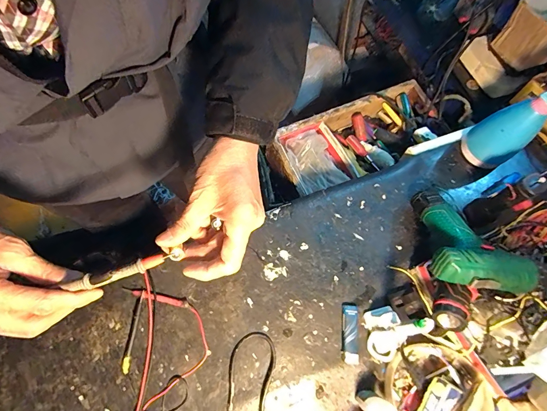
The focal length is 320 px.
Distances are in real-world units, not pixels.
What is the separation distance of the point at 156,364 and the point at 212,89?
40.3 cm

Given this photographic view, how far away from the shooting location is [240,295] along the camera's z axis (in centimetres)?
52.1

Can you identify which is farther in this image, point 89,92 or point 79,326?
point 79,326

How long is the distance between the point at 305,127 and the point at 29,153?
1.735ft

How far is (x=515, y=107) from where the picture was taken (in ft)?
1.793

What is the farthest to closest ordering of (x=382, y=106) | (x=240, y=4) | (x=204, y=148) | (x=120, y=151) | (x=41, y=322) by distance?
1. (x=382, y=106)
2. (x=204, y=148)
3. (x=120, y=151)
4. (x=240, y=4)
5. (x=41, y=322)

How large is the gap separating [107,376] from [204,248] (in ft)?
1.036

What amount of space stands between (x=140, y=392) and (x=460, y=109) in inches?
31.18

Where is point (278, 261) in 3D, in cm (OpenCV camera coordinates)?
(0.8, 9.3, 54.3)

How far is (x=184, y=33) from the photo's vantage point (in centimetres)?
29.8

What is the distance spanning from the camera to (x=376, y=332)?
0.504m

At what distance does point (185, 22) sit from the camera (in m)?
0.289

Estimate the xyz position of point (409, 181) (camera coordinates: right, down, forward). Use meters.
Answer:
(0.250, -0.044, 0.610)

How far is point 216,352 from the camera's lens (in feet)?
1.607

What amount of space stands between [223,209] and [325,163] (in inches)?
17.59

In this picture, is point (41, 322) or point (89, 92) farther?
point (89, 92)

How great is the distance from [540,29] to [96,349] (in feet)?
2.951

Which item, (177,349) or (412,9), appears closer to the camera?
(177,349)

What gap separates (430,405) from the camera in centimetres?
43.0

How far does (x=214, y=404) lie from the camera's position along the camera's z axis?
46.5cm

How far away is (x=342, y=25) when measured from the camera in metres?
1.055

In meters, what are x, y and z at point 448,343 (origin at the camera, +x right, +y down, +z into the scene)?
(0.253, 0.199, 0.480)

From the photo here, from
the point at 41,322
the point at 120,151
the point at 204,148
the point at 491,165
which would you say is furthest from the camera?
the point at 491,165
